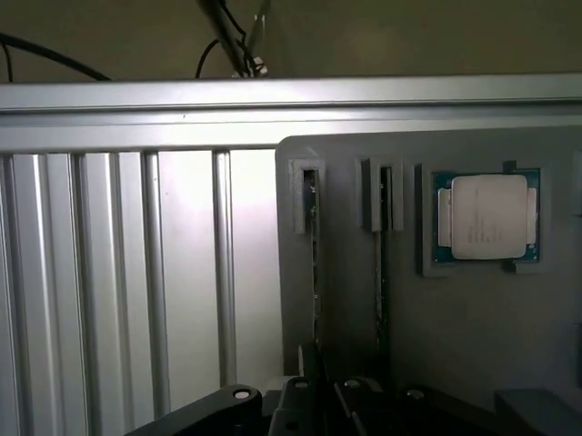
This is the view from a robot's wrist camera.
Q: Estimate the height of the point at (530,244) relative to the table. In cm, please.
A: 1.9 centimeters
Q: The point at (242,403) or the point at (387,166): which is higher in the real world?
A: the point at (242,403)
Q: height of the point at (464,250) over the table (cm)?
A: 2.0 centimeters
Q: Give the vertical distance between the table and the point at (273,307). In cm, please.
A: 0.0 centimeters
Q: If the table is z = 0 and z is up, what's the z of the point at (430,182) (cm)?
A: 1.6 centimeters
